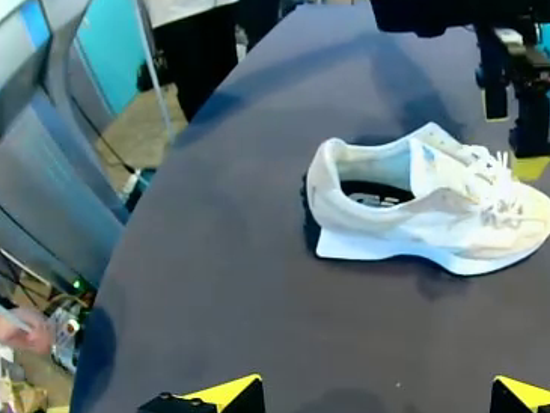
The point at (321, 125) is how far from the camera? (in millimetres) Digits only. 478
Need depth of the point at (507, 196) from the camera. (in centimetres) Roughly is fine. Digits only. 24
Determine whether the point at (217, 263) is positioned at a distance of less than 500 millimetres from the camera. Yep.
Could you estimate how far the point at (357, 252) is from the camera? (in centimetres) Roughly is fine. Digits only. 32
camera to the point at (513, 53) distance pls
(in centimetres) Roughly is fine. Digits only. 12
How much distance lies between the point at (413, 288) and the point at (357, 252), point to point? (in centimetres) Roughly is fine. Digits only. 7
